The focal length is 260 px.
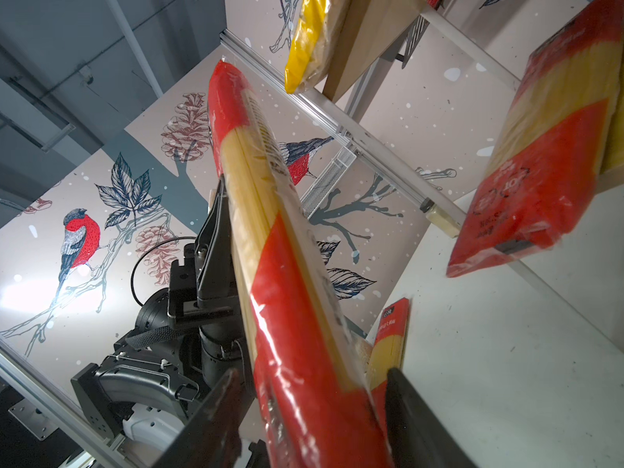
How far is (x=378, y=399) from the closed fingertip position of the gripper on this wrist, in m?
0.433

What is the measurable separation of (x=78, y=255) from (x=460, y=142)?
1059mm

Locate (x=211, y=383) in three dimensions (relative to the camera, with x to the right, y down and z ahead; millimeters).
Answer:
(-98, 136, 258)

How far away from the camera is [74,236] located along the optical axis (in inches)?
28.38

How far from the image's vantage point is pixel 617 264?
0.274 m

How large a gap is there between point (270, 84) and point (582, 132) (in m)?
0.932

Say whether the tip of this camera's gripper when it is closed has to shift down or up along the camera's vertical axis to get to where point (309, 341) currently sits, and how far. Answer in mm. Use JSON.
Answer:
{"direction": "up", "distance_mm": 17}

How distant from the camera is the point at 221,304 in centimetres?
19.7

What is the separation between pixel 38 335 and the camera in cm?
65.6

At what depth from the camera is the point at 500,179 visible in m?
0.185

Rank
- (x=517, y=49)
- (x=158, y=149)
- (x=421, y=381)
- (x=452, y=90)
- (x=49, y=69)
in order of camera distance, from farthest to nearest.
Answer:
(x=49, y=69), (x=158, y=149), (x=452, y=90), (x=517, y=49), (x=421, y=381)

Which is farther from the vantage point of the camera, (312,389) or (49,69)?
(49,69)

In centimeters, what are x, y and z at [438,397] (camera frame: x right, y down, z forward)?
(17.6, 21.3, 36.7)

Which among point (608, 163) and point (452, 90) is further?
point (452, 90)

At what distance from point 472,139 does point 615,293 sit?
1.642 feet

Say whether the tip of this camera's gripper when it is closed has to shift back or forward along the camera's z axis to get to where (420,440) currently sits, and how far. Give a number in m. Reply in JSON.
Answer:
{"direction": "back", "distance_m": 0.030}

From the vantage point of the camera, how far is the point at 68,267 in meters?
0.701

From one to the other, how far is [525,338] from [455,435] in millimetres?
135

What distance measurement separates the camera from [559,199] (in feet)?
0.430

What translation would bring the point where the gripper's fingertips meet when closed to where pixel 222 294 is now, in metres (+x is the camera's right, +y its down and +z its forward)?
(-0.066, -0.007, 0.100)

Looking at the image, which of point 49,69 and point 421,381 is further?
point 49,69

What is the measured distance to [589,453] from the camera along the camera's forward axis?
0.207 m

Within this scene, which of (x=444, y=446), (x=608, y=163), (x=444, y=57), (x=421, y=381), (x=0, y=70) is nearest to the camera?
(x=444, y=446)

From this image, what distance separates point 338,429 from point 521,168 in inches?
7.23

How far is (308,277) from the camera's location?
0.325 feet

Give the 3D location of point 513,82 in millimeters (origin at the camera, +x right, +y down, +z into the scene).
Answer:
(236, -167, 304)
